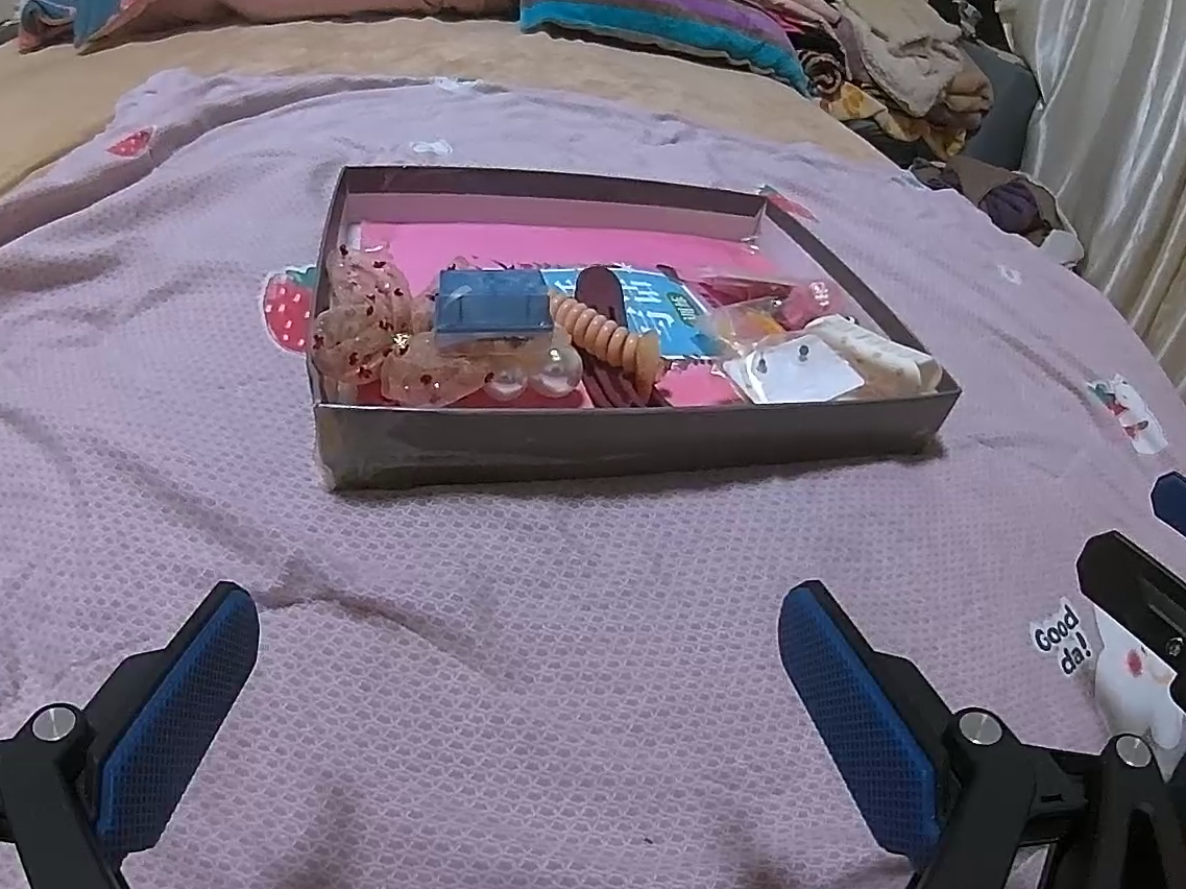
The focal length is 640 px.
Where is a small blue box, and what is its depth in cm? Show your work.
Pixel: (483, 304)
Opposite edges: (436, 306), (549, 306)
Apparent size = 549 - 436 = 113 px
Actual size ≈ 4.2 cm
Distance from the camera = focal length × actual size / apparent size = 640 × 4.2 / 113 = 23.8 cm
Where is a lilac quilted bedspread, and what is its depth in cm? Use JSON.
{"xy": [517, 798], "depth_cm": 15.5}
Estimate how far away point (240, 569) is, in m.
0.193
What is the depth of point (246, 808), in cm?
14.0
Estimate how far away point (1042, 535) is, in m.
0.251
